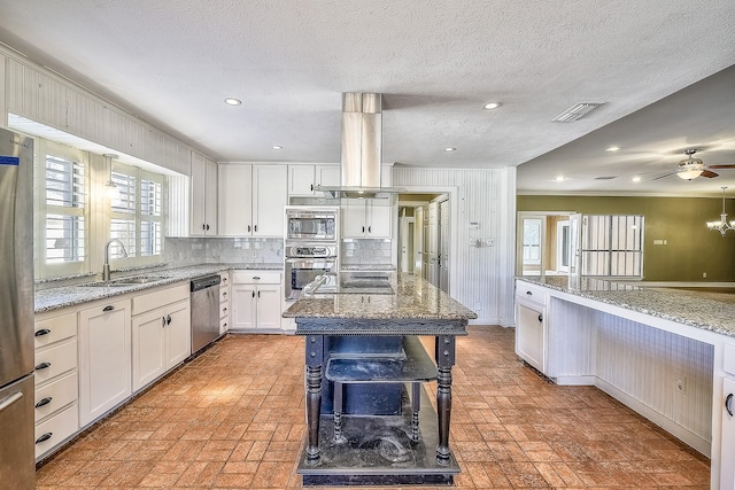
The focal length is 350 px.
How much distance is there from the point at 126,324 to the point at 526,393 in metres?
3.13

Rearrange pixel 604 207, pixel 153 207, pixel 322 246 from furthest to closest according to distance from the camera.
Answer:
pixel 604 207, pixel 322 246, pixel 153 207

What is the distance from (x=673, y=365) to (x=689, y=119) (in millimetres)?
2455

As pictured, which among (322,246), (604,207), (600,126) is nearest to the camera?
(600,126)

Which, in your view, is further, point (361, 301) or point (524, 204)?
point (524, 204)

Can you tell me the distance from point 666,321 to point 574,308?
1200 millimetres

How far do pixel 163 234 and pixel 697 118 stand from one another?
5537mm

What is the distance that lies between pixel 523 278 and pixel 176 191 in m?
3.93

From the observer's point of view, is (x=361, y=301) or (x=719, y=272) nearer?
(x=361, y=301)

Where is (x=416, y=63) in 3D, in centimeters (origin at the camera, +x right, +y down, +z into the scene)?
(29, -109, 211)

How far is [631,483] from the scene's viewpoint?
1.83m

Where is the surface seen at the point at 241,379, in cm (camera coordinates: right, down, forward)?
(-112, 120, 314)

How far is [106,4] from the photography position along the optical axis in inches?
62.9

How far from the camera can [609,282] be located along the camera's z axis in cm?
305

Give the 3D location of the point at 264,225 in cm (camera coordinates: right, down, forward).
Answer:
(-140, -27, 482)

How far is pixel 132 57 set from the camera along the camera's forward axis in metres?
2.07

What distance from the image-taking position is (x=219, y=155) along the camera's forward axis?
4.49 m

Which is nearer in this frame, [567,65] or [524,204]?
[567,65]

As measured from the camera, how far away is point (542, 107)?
2785 mm

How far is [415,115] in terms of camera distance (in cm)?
299

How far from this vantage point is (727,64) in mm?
2074

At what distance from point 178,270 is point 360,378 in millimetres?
3091

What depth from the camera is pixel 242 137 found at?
144 inches
